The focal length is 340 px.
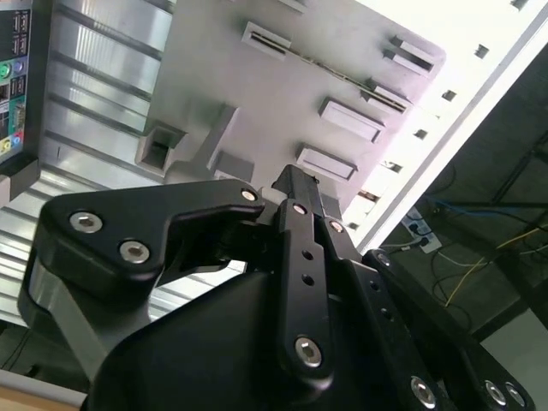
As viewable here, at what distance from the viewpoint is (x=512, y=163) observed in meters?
1.169

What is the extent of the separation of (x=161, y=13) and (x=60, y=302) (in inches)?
10.70

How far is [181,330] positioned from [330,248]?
0.062 meters

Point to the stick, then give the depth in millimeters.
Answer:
(344, 77), 287 millimeters

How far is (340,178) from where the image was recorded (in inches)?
12.83

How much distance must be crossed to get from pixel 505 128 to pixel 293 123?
1.110 metres

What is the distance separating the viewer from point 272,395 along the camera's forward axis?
62 millimetres

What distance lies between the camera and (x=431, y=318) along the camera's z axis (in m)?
0.100

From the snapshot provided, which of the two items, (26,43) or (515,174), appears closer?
(26,43)

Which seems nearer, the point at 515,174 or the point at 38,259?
the point at 38,259

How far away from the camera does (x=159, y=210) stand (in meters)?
0.088

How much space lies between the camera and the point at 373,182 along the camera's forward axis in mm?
347

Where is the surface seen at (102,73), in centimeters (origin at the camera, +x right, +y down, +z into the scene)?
(-15.3, -11.6, 30.1)

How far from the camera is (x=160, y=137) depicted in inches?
12.31

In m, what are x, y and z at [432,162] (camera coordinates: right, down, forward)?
(0.158, -0.040, 0.333)

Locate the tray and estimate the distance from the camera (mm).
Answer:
(256, 94), 298 mm

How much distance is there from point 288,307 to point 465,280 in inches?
66.19

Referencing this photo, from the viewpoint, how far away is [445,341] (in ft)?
0.310

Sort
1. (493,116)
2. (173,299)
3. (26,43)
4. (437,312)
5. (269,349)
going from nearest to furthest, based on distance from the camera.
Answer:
1. (269,349)
2. (437,312)
3. (26,43)
4. (173,299)
5. (493,116)
